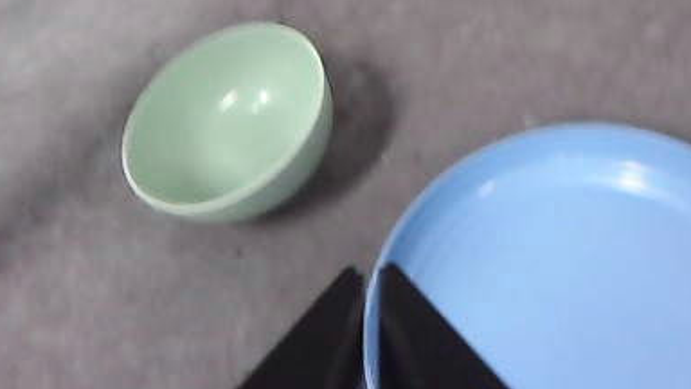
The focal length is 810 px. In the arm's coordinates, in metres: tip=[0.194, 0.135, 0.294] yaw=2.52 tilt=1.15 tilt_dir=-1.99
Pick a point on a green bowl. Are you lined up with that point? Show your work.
Green bowl: at (229, 121)
Going straight down, the gripper lands: below the image
Gap right in the image: about -0.208 m
Gap up in the image: about 0.297 m
Image right, in the arm's axes = (cos(yaw), sin(yaw)) = (cos(2.52), sin(2.52)) = (-0.813, 0.582)
Image up, in the arm's axes = (-sin(yaw), cos(yaw)) = (-0.582, -0.813)
Move = gap right * image right + gap up * image up = -0.208 * (-0.813, 0.582) + 0.297 * (-0.582, -0.813) = (-0.004, -0.363) m
Goal = tip + move = (0.194, 0.135) + (-0.004, -0.363) = (0.190, -0.228) m
Length of the move = sqrt((-0.004)^2 + (-0.363)^2) = 0.363 m
Lined up (within 0.02 m)? 0.363 >= 0.02, so no
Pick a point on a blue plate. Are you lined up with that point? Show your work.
Blue plate: at (605, 314)
Going straight down, the gripper lands: below the image
Gap right in the image: about 0.007 m
Gap up in the image: about 0.121 m
Image right, in the arm's axes = (cos(yaw), sin(yaw)) = (cos(2.52), sin(2.52)) = (-0.813, 0.582)
Image up, in the arm's axes = (-sin(yaw), cos(yaw)) = (-0.582, -0.813)
Move = gap right * image right + gap up * image up = 0.007 * (-0.813, 0.582) + 0.121 * (-0.582, -0.813) = (-0.076, -0.094) m
Goal = tip + move = (0.194, 0.135) + (-0.076, -0.094) = (0.118, 0.041) m
Length of the move = sqrt((-0.076)^2 + (-0.094)^2) = 0.121 m
Lined up (within 0.02 m)? 0.121 >= 0.02, so no
